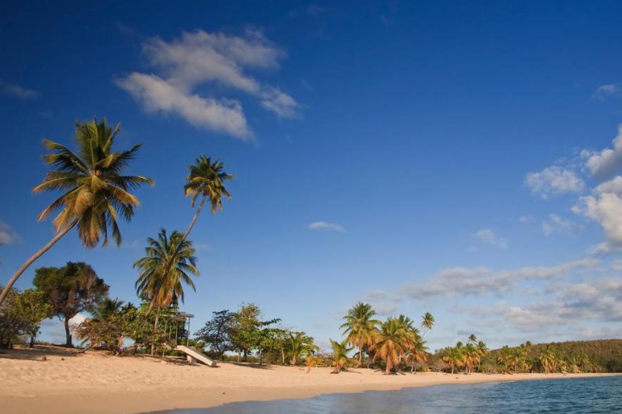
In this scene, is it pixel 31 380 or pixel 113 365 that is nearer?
pixel 31 380

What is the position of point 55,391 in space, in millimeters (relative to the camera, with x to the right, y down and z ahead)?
(-8271, 6037, 14146)

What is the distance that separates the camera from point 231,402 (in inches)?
722

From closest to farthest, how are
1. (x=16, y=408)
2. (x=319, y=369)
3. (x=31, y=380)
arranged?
(x=16, y=408) < (x=31, y=380) < (x=319, y=369)

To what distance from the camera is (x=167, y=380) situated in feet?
74.0

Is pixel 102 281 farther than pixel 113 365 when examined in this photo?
Yes

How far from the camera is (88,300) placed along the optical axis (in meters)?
45.4

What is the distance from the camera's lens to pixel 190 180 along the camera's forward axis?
4436 cm

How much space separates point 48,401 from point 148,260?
30402 millimetres

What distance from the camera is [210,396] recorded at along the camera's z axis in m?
19.4

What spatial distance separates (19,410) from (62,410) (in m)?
1.25

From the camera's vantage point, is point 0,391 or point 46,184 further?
point 46,184

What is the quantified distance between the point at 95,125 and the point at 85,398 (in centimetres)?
1905

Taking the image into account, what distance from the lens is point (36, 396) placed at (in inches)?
508

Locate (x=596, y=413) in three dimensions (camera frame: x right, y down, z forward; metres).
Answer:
(13.54, 9.84, 19.69)

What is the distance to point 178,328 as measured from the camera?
137 ft

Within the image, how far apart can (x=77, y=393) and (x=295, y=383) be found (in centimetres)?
2021

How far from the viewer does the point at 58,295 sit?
4419 cm

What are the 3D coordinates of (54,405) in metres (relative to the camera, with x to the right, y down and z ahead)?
(-6.97, 5.46, 11.87)

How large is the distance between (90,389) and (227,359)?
32987 mm

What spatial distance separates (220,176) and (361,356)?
38.2 metres

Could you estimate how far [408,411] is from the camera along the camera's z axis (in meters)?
19.3

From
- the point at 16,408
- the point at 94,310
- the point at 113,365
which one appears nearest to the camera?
the point at 16,408
